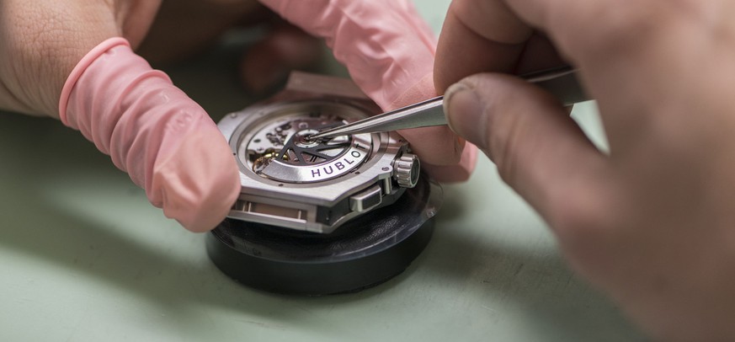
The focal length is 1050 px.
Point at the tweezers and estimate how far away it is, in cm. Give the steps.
Position in the image: (434, 107)
Opposite edges: (308, 137), (578, 82)
Span in the image = √((578 - 308)² + (137 - 82)²) = 276 px
True span ≈ 6.2 cm
Distance from the camera = focal length × true span / span in the image = 1050 × 6.2 / 276 = 23.6 cm
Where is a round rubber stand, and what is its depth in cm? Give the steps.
Position in the image: (327, 253)
Opposite edges: (218, 266), (432, 231)
Span in the image = √((432 - 218)² + (266 - 231)²) = 217 px
True span ≈ 5.1 cm
Distance from the camera = focal length × true span / span in the image = 1050 × 5.1 / 217 = 24.7 cm
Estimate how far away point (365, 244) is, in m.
0.245
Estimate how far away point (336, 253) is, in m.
0.241
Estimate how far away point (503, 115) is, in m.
0.212
